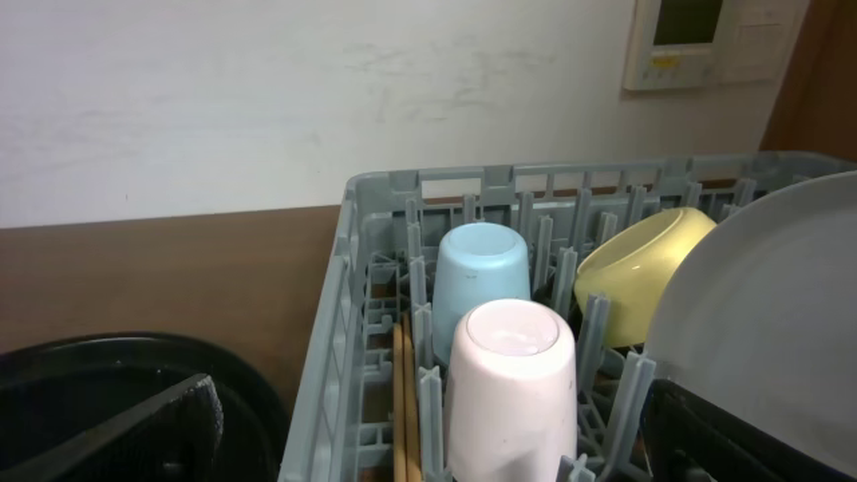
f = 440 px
Exercise: find the lateral displacement from the fingertips to the pale round plate located at 751,339. Tell me briefly. Best guess: 0.170 metres to the right.
Exercise: find the lateral displacement from the fingertips to the yellow bowl located at 626,272. Tell me briefly. Best guess: 0.124 metres to the right.
tcp to the pale round plate located at 751,339 along the approach axis, how far
Tell me briefly. The pale round plate located at 751,339 is 0.112 metres ahead.
